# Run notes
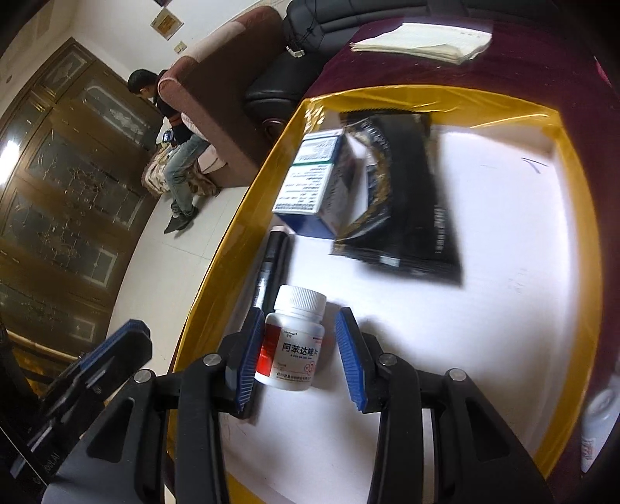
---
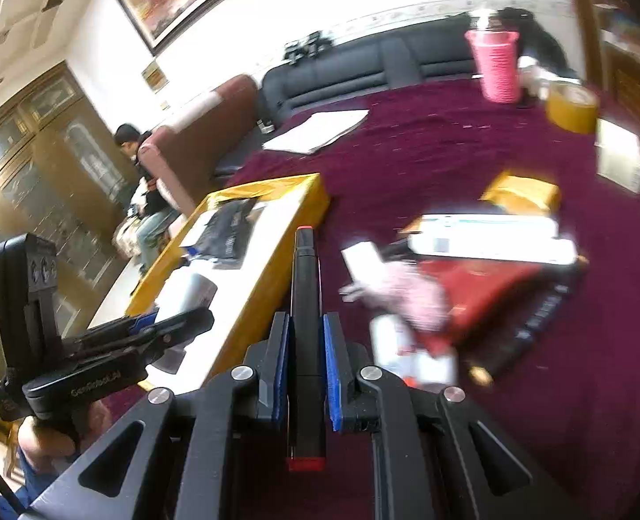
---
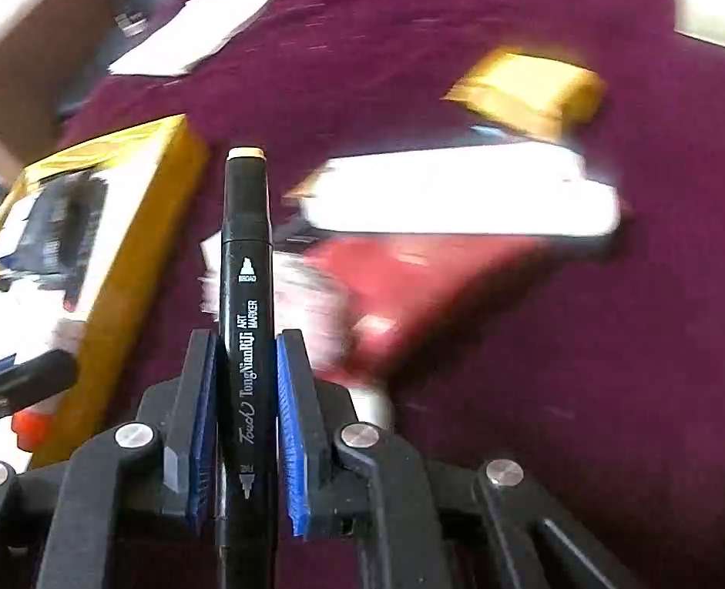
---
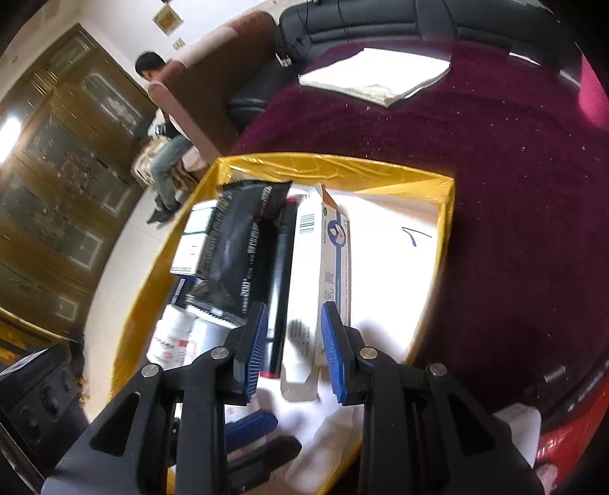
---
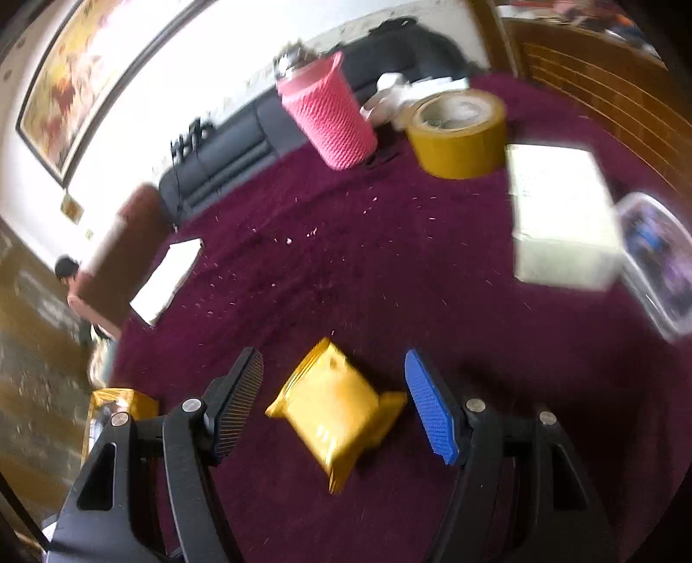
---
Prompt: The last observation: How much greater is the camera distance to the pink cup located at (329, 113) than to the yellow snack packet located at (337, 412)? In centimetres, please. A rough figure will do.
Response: Relative to the yellow snack packet located at (337, 412), the pink cup located at (329, 113) is further back by 12 cm.

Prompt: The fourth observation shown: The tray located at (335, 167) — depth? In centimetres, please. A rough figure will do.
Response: The distance between the lens and the tray located at (335, 167) is 17 cm.

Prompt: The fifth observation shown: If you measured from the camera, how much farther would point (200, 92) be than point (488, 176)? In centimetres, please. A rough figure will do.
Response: Point (200, 92) sits deeper in the scene than point (488, 176), by 87 cm.

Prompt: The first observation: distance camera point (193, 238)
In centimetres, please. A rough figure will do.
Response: The distance from the camera to point (193, 238) is 163 cm.

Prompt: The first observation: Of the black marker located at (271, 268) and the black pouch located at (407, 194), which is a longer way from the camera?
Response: Between the black marker located at (271, 268) and the black pouch located at (407, 194), the one lying at greater depth is the black marker.

